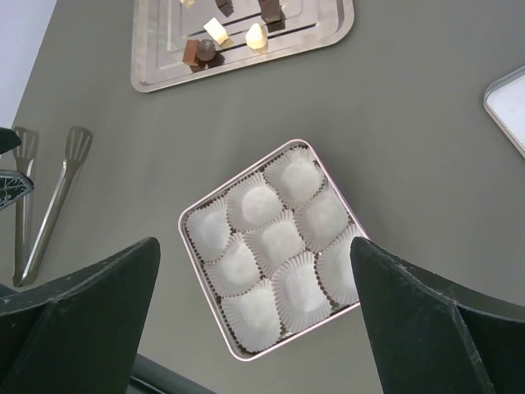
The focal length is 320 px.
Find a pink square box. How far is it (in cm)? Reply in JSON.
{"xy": [187, 246], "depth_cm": 37.2}
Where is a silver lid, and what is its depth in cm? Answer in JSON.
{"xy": [513, 107], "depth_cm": 33.8}
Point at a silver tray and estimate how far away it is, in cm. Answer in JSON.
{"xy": [238, 57], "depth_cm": 46.5}
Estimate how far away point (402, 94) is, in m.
0.378
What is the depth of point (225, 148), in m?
0.442
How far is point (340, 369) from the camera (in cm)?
34.4
